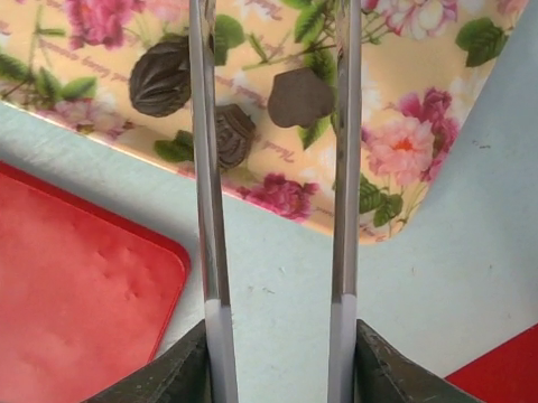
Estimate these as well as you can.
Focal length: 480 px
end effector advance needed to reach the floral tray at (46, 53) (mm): 126
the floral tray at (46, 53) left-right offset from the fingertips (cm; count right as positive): -10
